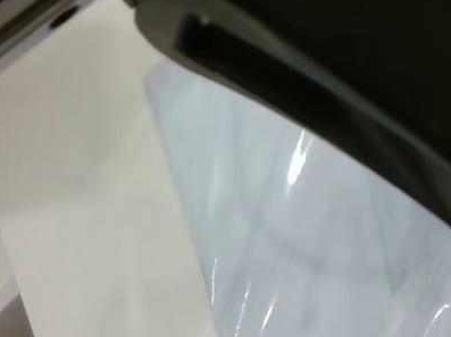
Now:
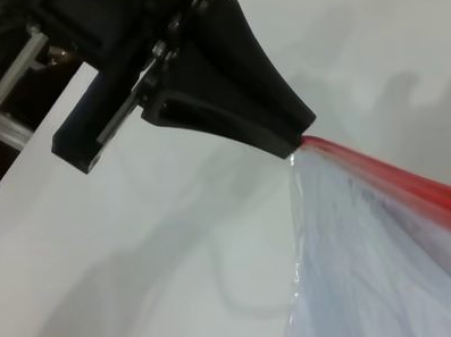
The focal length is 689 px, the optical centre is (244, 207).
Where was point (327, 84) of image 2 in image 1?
out of view
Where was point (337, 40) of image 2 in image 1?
out of view
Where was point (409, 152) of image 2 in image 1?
out of view
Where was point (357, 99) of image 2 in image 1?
out of view
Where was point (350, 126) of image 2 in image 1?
out of view
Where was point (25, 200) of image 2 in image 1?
out of view
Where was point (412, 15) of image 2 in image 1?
out of view
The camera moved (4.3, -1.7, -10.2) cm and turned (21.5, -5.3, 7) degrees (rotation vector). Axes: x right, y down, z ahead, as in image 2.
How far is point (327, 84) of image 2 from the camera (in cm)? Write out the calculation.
Same point in image 1: out of view, so can't triangulate
Depth ≈ 49.5 cm
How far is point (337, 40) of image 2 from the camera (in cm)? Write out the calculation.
Same point in image 1: out of view, so can't triangulate
Depth ≈ 50.7 cm
